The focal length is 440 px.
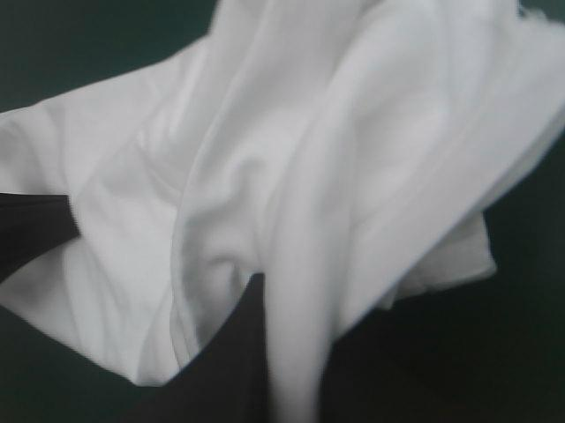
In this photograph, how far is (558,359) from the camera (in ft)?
0.423

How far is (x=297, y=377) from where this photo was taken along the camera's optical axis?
3.40 inches

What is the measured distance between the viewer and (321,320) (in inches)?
3.61

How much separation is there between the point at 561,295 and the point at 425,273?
0.038 m

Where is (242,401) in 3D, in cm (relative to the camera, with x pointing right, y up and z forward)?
(-0.6, -3.1, 6.4)

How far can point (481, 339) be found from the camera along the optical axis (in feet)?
0.465

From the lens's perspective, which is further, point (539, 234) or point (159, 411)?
point (539, 234)

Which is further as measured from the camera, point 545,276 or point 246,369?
point 545,276

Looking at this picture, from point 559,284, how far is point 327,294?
0.076m

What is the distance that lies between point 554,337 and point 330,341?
8.6 cm

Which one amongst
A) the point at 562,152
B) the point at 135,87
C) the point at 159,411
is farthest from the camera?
the point at 135,87

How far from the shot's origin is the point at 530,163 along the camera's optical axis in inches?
5.27

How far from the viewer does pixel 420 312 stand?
154mm

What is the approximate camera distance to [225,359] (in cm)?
7.8

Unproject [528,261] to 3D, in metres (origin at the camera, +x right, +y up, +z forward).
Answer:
(0.075, -0.022, 0.135)

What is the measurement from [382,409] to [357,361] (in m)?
0.015

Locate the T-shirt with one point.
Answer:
(291,176)

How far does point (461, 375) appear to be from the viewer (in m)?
0.145
